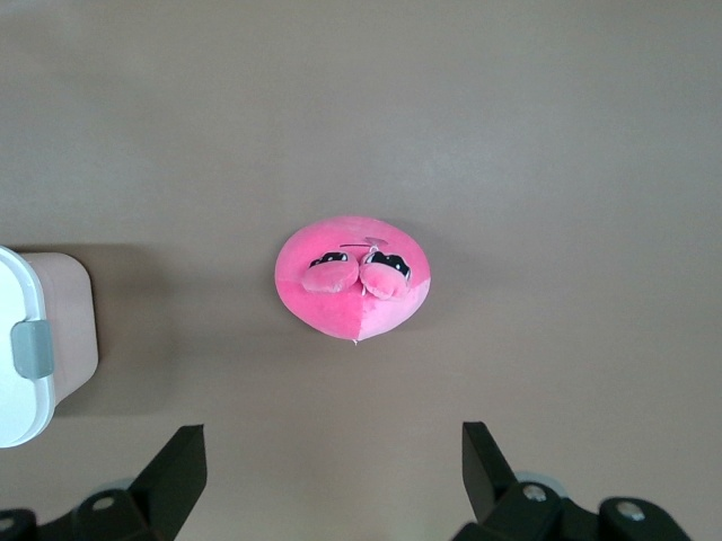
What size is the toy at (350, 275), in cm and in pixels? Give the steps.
Real size ≈ 17.7 cm
Endpoints: (285, 243), (417, 308)
Apparent size = √((417 − 285)² + (308 − 243)²) = 147 px
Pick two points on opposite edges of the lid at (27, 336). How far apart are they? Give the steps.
Real size ≈ 20.3 cm
Endpoints: (27, 263), (27, 440)
Apparent size = 440 − 263 = 177 px
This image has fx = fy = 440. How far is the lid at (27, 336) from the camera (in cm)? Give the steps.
Depth = focal length × real size / apparent size = 440 × 20.3 / 177 = 50.5 cm
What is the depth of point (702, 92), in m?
0.58
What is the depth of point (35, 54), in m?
0.59
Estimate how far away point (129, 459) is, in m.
0.67
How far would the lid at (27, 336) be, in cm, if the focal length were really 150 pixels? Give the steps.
Depth = focal length × real size / apparent size = 150 × 20.3 / 177 = 17.2 cm
